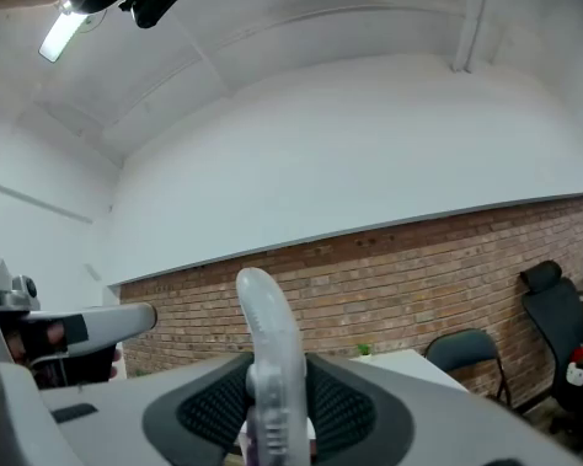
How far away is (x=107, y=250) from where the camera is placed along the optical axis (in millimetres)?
1484

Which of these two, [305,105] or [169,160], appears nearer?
[305,105]

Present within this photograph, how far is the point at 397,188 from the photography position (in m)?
0.925

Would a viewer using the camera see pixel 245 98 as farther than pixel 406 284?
Yes

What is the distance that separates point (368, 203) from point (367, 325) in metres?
0.635

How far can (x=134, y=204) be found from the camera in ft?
4.981

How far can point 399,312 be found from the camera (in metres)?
0.844

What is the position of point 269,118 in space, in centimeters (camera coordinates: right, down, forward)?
(-15.1, -87.1, 132.6)

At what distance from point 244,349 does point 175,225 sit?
1.012m

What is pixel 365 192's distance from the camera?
0.960m

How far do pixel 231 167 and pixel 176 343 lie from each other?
1.375 metres

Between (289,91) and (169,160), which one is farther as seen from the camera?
(169,160)

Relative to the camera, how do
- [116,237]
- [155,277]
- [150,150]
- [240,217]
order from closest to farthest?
[240,217] < [155,277] < [116,237] < [150,150]

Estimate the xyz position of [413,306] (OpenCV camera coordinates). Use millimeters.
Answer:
(652, 366, 834)

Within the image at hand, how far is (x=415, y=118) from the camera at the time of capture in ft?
3.411

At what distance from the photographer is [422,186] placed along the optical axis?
89.6 centimetres

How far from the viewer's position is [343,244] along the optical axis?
103.9 centimetres

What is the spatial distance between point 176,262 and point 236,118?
124.8 cm

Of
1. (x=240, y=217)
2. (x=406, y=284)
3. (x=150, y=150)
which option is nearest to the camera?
(x=406, y=284)

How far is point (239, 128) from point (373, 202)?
115.4cm

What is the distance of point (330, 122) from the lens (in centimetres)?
117.4

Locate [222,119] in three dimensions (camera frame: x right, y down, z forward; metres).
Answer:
(-0.591, -1.018, 1.492)

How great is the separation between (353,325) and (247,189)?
1.006 metres
